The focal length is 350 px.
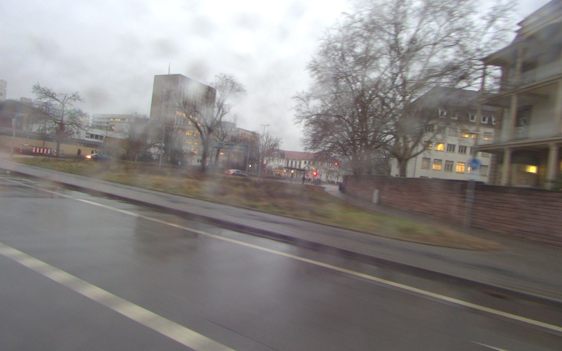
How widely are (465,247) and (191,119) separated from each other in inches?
1218

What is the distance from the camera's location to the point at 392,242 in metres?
10.4

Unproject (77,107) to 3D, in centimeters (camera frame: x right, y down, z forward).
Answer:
(-1497, -481, 2544)

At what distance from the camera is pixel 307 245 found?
909 cm

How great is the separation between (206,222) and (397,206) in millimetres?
18746

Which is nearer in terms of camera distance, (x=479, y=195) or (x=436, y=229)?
(x=436, y=229)

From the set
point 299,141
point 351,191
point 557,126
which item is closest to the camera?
point 557,126

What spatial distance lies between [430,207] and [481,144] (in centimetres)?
1614

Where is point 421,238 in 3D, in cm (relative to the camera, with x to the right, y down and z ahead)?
(440, 191, 1127)

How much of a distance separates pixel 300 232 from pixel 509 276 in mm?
5085

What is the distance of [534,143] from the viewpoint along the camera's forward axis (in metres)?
27.3

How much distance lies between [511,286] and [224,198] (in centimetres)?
1123

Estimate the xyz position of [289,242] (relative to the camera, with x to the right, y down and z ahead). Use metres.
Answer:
(0.22, 1.68, 9.28)

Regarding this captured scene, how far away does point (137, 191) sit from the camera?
15196 mm

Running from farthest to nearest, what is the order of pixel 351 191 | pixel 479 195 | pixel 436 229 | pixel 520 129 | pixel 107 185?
pixel 351 191 > pixel 520 129 > pixel 479 195 > pixel 107 185 > pixel 436 229

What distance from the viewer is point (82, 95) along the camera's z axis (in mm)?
25577

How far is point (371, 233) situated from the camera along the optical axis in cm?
1127

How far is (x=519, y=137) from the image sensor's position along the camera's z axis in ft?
110

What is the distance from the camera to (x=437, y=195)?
826 inches

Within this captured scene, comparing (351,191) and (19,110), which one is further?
(351,191)

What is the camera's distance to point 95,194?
1356 cm

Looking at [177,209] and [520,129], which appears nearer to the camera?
[177,209]

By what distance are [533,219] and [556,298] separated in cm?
1030
